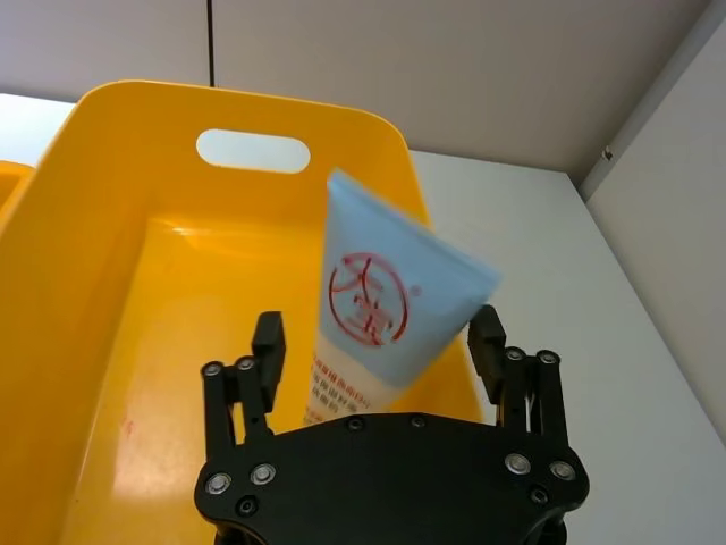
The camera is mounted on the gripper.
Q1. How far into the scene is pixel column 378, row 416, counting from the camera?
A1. About 0.121 meters

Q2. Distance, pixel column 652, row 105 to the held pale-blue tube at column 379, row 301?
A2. About 0.381 meters

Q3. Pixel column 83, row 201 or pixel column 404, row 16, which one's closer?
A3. Pixel column 83, row 201

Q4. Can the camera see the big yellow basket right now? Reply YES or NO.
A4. YES

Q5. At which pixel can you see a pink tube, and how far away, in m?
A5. Not found

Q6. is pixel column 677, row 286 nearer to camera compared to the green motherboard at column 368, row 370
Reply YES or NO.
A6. Not in frame

